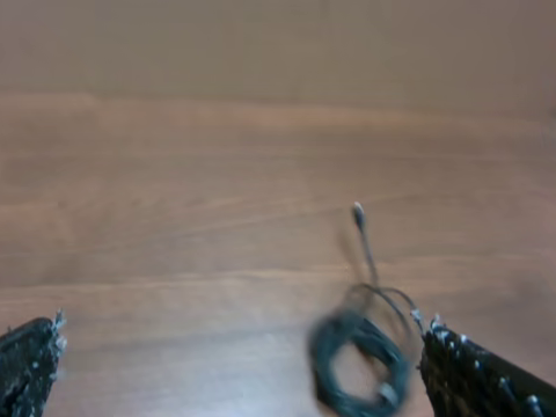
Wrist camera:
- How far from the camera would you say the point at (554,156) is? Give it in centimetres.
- Approximately 82.4 centimetres.
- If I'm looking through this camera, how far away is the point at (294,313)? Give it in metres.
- About 0.432 metres.
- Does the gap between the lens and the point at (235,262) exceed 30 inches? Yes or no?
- no
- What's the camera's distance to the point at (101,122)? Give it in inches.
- I'd say 22.5 inches.
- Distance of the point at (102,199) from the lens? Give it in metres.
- I'd say 0.472 metres.
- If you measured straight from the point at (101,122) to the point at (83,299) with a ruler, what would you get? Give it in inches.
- Around 12.2 inches.
